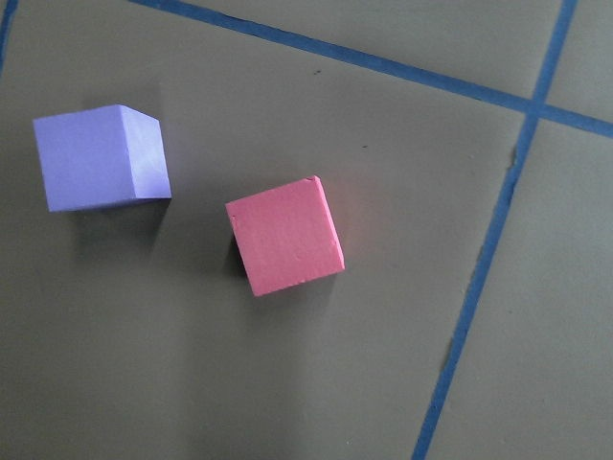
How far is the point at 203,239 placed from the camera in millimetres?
341

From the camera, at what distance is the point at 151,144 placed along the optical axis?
0.317m

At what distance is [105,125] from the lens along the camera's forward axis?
279 mm

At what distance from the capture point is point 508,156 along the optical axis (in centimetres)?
32.3

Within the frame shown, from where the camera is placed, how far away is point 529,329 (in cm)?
33.1

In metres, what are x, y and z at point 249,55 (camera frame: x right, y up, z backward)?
(-0.043, 0.129, -0.330)

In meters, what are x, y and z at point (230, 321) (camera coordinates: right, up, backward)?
(-0.060, -0.072, -0.345)

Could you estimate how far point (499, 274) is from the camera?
1.081 feet

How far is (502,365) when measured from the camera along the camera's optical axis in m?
0.334

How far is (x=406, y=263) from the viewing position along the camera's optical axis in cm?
33.3

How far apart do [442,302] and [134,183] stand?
233 millimetres

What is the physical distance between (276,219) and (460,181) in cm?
14.4

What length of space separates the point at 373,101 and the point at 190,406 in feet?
0.903

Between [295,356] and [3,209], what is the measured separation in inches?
10.20

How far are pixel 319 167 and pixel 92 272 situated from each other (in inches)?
7.74

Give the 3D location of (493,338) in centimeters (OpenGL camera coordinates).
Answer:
(14.0, -8.3, -33.3)

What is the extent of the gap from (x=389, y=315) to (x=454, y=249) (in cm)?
7.0

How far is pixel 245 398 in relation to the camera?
348 mm
